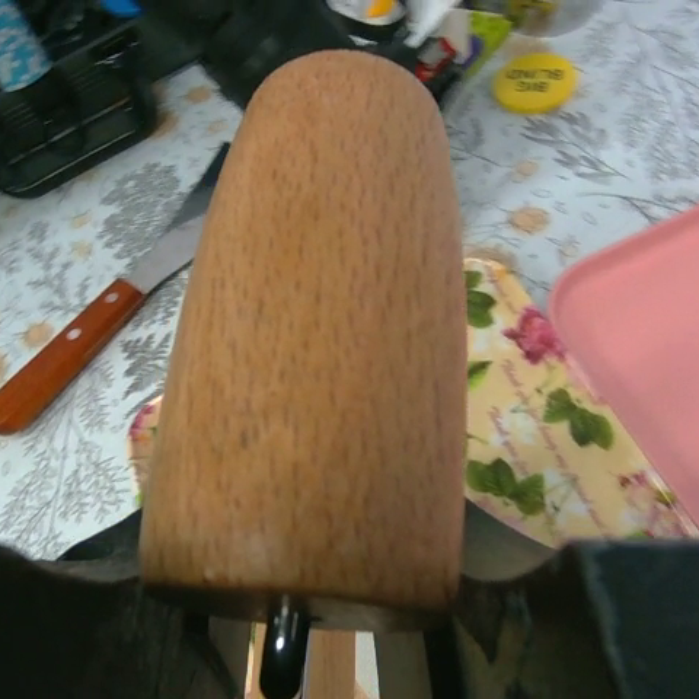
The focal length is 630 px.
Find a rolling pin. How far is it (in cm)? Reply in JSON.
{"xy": [303, 498], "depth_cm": 6.0}
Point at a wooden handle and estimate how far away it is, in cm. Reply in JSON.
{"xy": [45, 374], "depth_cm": 35.9}
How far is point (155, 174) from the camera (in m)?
0.446
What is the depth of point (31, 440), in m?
0.359
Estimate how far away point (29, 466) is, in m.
0.350
